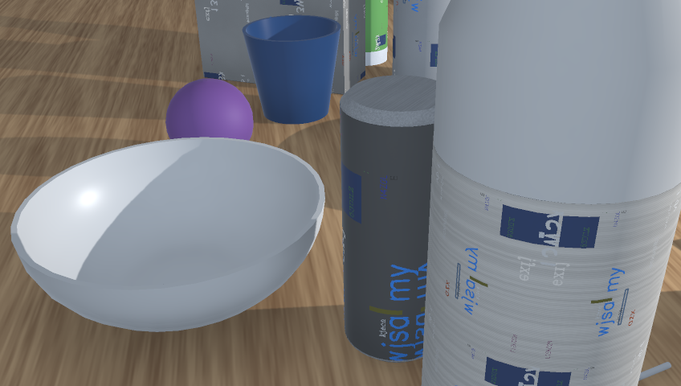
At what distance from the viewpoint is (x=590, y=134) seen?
17.4 cm

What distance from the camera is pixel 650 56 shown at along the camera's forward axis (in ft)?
0.545

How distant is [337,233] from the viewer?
0.456 meters

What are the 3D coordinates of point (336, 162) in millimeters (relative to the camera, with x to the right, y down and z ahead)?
(-3, -24, 549)

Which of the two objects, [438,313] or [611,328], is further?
[438,313]

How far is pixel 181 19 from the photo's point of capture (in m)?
0.944

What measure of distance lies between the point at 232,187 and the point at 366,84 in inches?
6.77

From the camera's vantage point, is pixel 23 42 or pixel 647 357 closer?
pixel 647 357

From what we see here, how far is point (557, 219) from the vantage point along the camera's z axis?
18.6cm

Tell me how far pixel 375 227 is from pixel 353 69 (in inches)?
16.02

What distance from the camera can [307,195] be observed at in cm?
41.6

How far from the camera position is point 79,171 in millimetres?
425

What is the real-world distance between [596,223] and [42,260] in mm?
301

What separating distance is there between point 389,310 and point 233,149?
0.177 m

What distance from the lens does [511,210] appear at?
19.0cm

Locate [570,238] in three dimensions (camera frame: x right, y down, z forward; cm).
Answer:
(6.2, 1.2, 18.8)

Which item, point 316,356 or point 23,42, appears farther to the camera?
point 23,42
